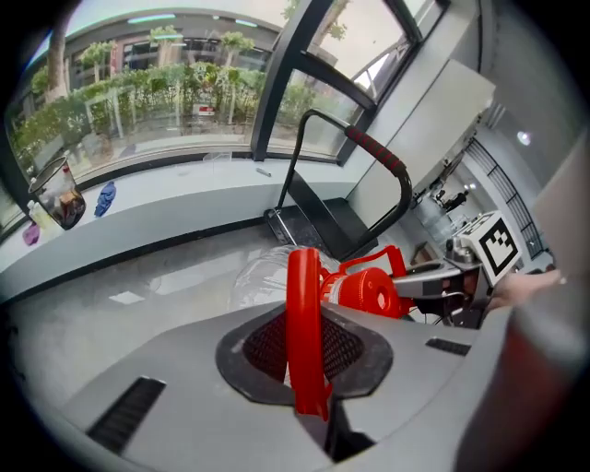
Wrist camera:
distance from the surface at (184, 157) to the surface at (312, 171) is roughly eighty-seven centimetres
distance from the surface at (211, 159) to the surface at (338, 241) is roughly seventy-nine centimetres
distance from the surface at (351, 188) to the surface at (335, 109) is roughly seventy-six centimetres
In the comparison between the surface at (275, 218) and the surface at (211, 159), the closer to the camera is the surface at (211, 159).
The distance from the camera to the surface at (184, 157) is fifty-nine centimetres.
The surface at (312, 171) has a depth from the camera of one hundred four centimetres.
